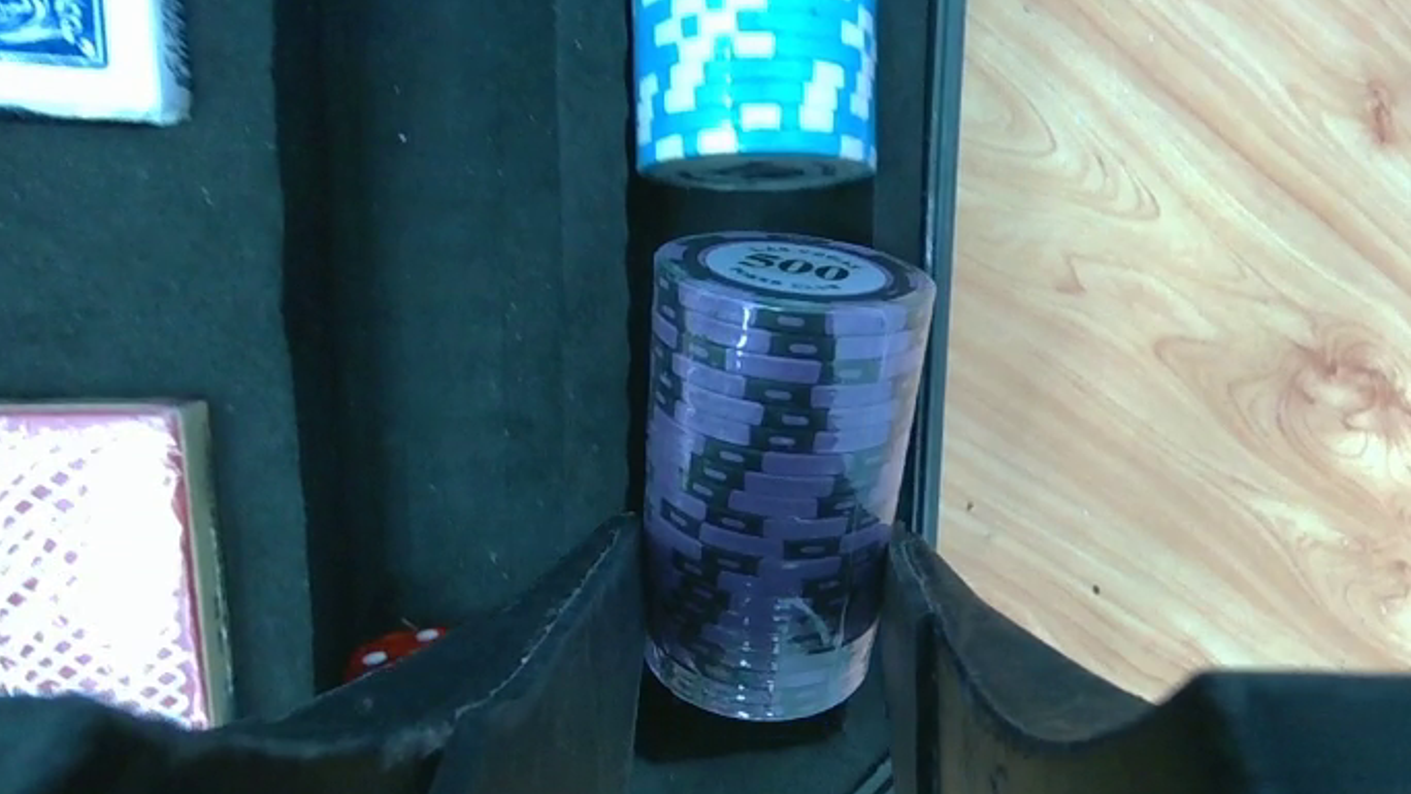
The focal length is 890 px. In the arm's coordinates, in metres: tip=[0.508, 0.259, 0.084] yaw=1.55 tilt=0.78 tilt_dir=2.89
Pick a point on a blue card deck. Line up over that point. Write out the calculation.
Blue card deck: pixel (58, 17)
Going straight down, the gripper lands at: (764, 543)
Gap right in the picture ≈ -0.096 m
Gap up in the picture ≈ 0.078 m
Picture right, in the arm's axes = (cos(yaw), sin(yaw)) = (cos(1.55), sin(1.55)) = (0.021, 1.000)
Picture up, in the arm's axes = (-sin(yaw), cos(yaw)) = (-1.000, 0.021)
Move = gap right * picture right + gap up * picture up = -0.096 * (0.021, 1.000) + 0.078 * (-1.000, 0.021) = (-0.080, -0.094) m
Goal = tip + move = (0.508, 0.259) + (-0.080, -0.094) = (0.428, 0.165) m
Distance to move = sqrt((-0.080)^2 + (-0.094)^2) = 0.123 m
Already lined up (within 0.02 m)? 0.123 >= 0.02, so no
